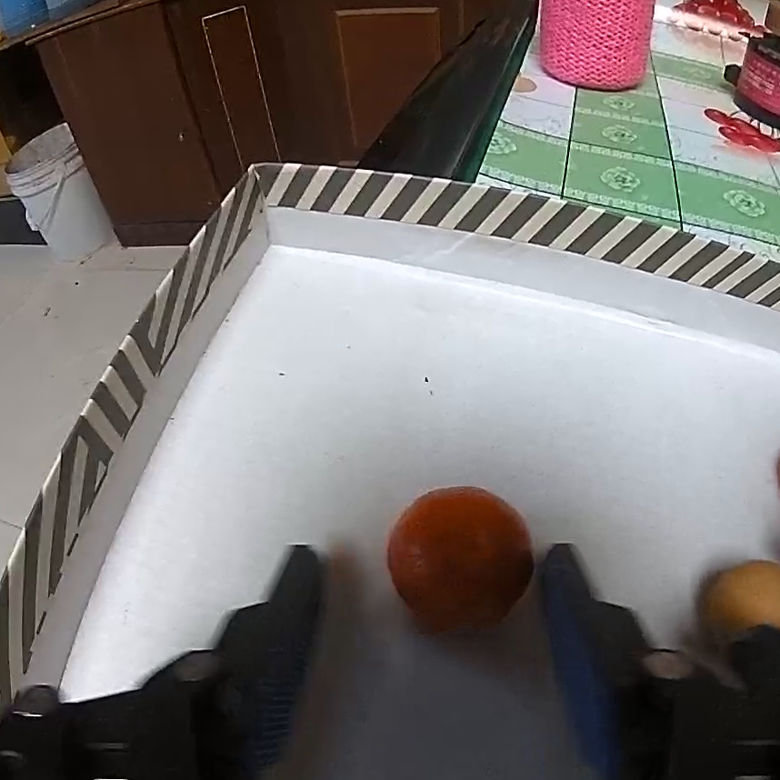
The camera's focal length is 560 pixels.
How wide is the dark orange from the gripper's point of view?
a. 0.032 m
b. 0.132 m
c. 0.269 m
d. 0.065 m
a
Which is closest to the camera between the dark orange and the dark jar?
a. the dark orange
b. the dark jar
a
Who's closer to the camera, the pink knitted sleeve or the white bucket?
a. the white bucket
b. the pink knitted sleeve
b
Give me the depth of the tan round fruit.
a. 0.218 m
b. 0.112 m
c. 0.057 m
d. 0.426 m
b
